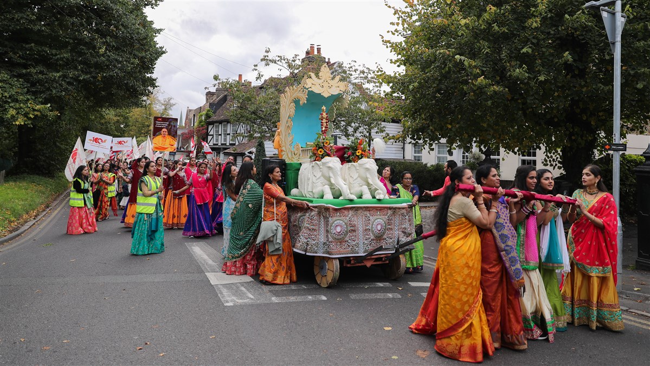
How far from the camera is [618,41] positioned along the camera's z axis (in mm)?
6641

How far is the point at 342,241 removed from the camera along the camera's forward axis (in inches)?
241

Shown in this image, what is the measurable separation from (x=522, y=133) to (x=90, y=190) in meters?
12.0

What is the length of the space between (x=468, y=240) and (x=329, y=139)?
3.66 m

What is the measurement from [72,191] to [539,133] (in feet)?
42.3

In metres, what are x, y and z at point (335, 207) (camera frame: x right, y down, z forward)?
(0.15, 0.35, 6.06)

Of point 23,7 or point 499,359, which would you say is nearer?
point 499,359

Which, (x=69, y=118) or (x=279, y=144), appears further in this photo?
(x=69, y=118)

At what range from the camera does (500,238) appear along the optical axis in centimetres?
410

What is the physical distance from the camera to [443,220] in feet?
13.6

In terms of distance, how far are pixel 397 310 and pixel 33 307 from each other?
14.6 feet

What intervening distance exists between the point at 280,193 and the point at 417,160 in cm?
2462

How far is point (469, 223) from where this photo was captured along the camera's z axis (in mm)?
4023

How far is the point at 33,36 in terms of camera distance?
19.1 meters

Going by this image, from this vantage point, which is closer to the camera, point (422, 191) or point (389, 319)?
point (389, 319)

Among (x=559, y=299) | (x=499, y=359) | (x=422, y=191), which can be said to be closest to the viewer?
(x=499, y=359)

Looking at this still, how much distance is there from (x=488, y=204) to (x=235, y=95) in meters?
20.6

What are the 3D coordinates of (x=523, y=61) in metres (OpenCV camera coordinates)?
(4.67, -2.86, 10.16)

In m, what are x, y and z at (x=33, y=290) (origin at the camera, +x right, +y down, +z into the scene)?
(-4.03, 1.49, 5.97)

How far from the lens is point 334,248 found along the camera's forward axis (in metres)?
6.08

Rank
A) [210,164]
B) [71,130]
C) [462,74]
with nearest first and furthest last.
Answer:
[462,74] → [210,164] → [71,130]

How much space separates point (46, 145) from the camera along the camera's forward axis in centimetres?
2433

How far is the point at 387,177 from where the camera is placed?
25.6 feet
